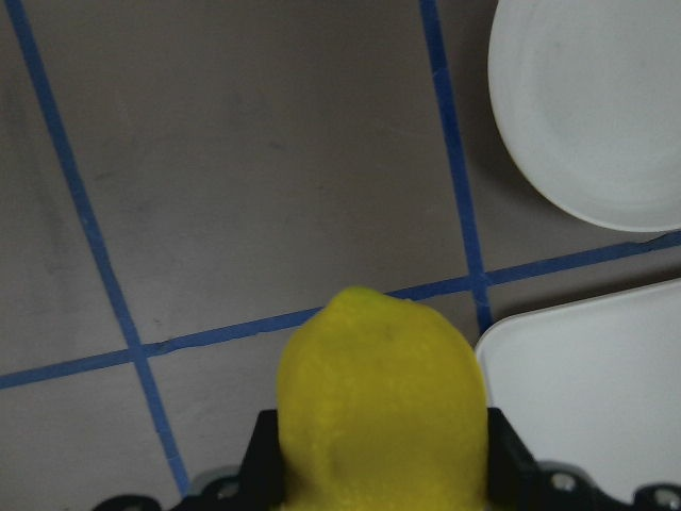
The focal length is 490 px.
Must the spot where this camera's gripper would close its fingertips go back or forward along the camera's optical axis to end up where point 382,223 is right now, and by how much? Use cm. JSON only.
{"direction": "forward", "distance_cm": 16.1}

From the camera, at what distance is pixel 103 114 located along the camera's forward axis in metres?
0.303

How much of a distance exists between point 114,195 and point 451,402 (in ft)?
0.853

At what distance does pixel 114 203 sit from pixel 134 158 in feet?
0.108

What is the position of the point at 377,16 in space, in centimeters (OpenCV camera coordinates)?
(2.0, -14.0, 29.1)

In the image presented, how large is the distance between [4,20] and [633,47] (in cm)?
37.3

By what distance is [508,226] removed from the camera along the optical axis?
322mm

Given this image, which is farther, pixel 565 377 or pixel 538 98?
pixel 565 377

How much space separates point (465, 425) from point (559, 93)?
23.5 cm

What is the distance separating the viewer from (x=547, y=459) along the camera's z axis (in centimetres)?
36.2

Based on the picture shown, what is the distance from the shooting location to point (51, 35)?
0.291 meters

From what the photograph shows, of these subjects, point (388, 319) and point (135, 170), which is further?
point (135, 170)

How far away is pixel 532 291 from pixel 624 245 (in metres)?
0.066

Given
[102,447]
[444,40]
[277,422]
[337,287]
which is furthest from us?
[102,447]

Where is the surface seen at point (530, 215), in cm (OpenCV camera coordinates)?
(12.1, -2.6, 32.0)

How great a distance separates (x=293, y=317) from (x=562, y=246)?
18.5cm

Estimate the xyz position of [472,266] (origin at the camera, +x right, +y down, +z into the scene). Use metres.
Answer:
(0.086, 0.007, 0.328)

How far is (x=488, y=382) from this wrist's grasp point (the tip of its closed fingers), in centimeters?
20.8

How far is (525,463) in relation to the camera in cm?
11.9

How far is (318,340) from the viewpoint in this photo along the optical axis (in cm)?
15.1

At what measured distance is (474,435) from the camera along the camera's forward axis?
141 millimetres

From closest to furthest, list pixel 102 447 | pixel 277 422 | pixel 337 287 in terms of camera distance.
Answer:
pixel 277 422 → pixel 337 287 → pixel 102 447

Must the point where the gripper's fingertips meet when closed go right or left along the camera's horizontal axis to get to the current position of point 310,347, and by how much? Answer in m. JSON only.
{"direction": "left", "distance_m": 0.022}

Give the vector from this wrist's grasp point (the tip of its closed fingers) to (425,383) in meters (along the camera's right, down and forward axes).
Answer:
(0.012, -0.021, -0.018)

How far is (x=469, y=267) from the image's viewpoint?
0.328 meters

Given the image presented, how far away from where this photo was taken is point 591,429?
35.6 cm
